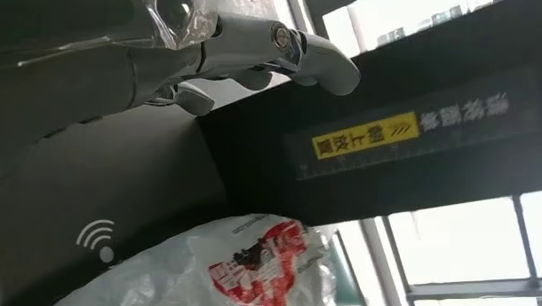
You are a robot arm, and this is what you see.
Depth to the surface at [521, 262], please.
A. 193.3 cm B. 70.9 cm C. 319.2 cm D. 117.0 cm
C
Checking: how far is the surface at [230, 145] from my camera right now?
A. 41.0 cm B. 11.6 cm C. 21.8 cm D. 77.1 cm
A
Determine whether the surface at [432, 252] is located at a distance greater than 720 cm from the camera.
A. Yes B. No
B
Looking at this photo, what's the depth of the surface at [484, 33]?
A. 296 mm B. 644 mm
A
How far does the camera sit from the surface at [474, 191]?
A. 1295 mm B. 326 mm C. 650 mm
B
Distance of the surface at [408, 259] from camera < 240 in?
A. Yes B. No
A
